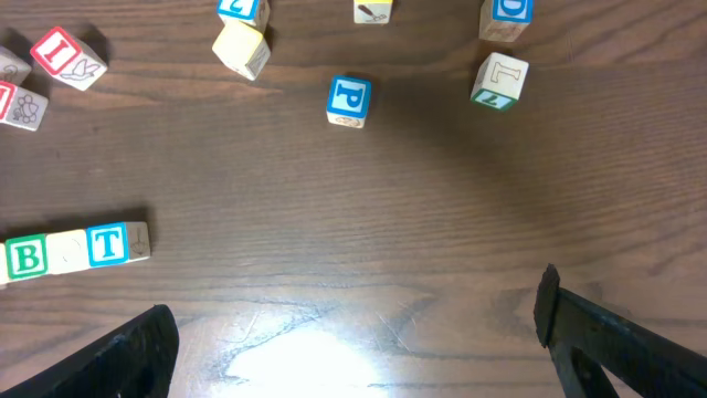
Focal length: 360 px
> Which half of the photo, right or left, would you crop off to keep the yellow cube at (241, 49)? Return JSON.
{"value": "right"}
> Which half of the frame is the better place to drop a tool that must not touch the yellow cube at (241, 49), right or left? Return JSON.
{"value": "right"}
